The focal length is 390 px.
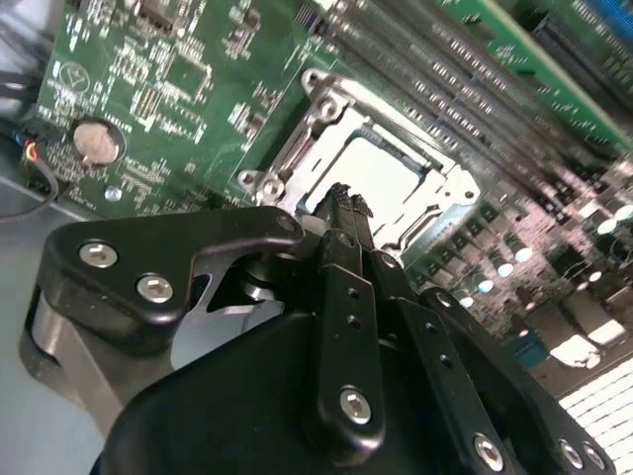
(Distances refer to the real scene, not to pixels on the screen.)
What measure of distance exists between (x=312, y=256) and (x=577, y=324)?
0.179m

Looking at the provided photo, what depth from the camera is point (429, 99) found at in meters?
0.168

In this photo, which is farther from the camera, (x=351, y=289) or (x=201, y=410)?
(x=351, y=289)

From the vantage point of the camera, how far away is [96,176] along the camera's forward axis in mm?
193

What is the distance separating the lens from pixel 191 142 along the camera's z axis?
18.3 centimetres

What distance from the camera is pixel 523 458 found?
0.262 ft

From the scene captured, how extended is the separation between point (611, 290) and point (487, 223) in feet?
0.265

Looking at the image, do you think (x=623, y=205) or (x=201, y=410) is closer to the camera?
(x=201, y=410)

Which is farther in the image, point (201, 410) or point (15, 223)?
point (15, 223)

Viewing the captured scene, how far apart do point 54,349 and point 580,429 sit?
0.357 feet

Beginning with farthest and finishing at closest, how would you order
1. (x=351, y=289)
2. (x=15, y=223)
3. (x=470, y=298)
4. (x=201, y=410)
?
1. (x=470, y=298)
2. (x=15, y=223)
3. (x=351, y=289)
4. (x=201, y=410)

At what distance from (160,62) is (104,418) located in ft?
0.481

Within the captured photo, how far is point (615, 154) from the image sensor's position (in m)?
0.162

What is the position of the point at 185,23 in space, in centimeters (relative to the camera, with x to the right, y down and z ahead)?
(-5.2, -8.5, 15.6)

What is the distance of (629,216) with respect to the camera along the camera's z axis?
0.645ft

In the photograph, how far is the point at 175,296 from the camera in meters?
0.071

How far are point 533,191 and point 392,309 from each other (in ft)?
0.428

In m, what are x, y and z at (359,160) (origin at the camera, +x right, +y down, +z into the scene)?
(0.020, -0.034, 0.177)

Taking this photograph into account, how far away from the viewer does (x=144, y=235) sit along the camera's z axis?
3.16 inches

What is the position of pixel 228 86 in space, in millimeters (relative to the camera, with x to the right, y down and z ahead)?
(-37, -64, 169)

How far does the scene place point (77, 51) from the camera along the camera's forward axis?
0.532ft

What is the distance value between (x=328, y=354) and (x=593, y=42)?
0.172 meters

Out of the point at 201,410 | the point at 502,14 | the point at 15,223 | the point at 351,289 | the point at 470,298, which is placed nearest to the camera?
the point at 201,410
